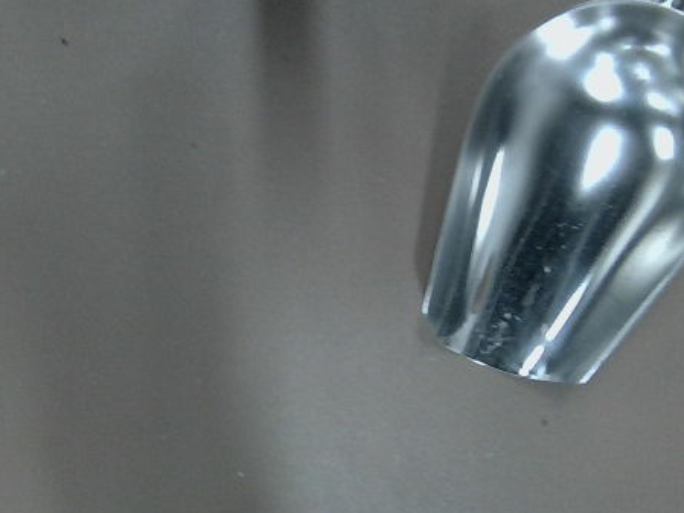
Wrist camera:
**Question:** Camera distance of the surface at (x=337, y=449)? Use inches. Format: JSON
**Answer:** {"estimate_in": 11.8}

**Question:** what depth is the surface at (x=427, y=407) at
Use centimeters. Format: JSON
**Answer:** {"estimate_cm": 29.8}

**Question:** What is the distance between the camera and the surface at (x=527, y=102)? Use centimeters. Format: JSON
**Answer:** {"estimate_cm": 25.8}

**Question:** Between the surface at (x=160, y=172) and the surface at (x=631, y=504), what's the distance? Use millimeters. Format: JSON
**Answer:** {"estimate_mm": 245}

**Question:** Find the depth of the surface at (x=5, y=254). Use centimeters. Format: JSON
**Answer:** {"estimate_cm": 28.7}

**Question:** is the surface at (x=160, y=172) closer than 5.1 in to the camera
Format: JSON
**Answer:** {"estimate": false}

